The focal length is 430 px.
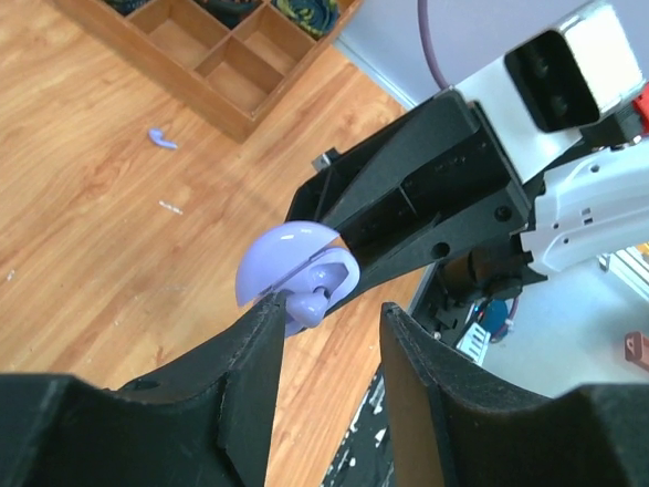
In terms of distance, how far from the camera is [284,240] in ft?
0.52

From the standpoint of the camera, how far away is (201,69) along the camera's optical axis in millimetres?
513

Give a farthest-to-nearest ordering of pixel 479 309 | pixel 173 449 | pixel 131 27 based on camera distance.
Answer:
pixel 479 309 > pixel 131 27 > pixel 173 449

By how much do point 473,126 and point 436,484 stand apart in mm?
160

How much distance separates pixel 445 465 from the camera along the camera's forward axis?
5.9 cm

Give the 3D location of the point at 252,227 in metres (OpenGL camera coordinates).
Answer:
(-0.083, 0.018, -0.501)

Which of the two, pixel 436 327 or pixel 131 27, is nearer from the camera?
pixel 131 27

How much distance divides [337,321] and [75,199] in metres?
0.30

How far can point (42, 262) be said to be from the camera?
399 mm

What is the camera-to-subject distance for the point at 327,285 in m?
0.17

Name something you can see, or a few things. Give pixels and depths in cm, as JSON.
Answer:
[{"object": "loose earbud", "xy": [160, 137], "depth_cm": 49.0}, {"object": "charging case", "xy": [289, 261], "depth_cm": 15.6}]

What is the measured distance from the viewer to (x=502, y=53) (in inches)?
25.75

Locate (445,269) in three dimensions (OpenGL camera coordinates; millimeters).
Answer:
(159, -34, -567)

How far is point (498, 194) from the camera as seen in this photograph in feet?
0.64

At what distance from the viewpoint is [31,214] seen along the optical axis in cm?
41.0

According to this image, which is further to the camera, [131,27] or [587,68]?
[131,27]

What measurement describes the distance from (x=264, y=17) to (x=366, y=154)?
45.7 cm

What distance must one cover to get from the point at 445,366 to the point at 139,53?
1.741 feet
